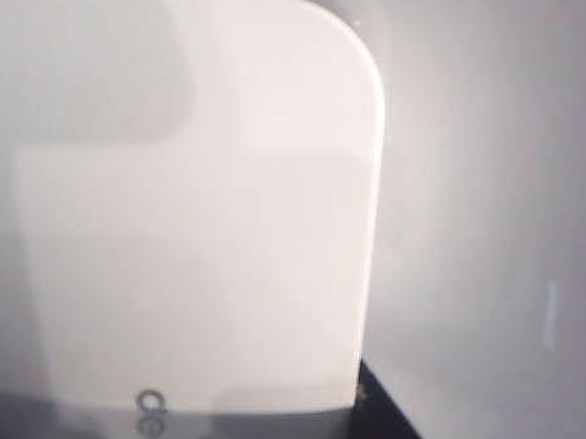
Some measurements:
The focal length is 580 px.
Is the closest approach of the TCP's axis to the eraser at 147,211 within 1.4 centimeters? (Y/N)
N

